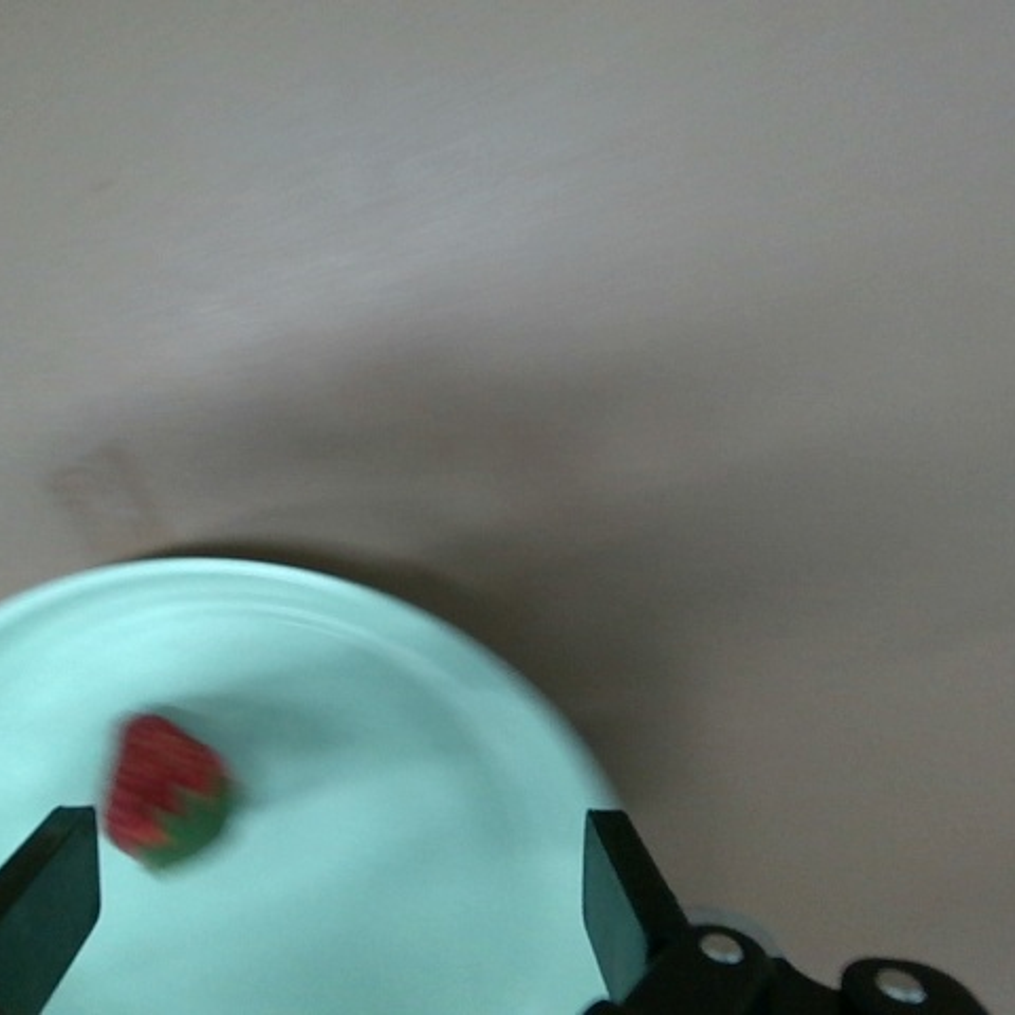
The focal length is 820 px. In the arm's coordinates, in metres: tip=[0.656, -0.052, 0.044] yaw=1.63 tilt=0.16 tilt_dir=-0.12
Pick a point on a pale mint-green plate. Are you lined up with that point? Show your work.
Pale mint-green plate: at (411, 717)
Where the gripper would land: (360, 715)
Error right in the image ≈ 0.013 m
Error up in the image ≈ 0.000 m
Image right, in the arm's axes = (cos(yaw), sin(yaw)) = (cos(1.63), sin(1.63)) = (-0.059, 0.998)
Image up, in the arm's axes = (-sin(yaw), cos(yaw)) = (-0.998, -0.059)
Move = error right · image right + error up · image up = 0.013 · (-0.059, 0.998) + 0.000 · (-0.998, -0.059) = (-0.001, 0.013) m
Goal = tip + move = (0.656, -0.052) + (-0.001, 0.013) = (0.655, -0.039) m
Distance to move = √((-0.001)² + 0.013²) = 0.013 m
Lined up (within 0.02 m)? 0.013 < 0.02, so yes
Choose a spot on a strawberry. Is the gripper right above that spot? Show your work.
Strawberry: at (168, 787)
Where the gripper would land: (360, 715)
Error right in the image ≈ -0.043 m
Error up in the image ≈ -0.006 m
Image right, in the arm's axes = (cos(yaw), sin(yaw)) = (cos(1.63), sin(1.63)) = (-0.059, 0.998)
Image up, in the arm's axes = (-sin(yaw), cos(yaw)) = (-0.998, -0.059)
Move = error right · image right + error up · image up = -0.043 · (-0.059, 0.998) + (-0.006) · (-0.998, -0.059) = (0.009, -0.043) m
Goal = tip + move = (0.656, -0.052) + (0.009, -0.043) = (0.665, -0.095) m
Distance to move = √(0.009² + (-0.043)²) = 0.044 m
Lined up (within 0.02 m)? 0.044 ≥ 0.02, so no
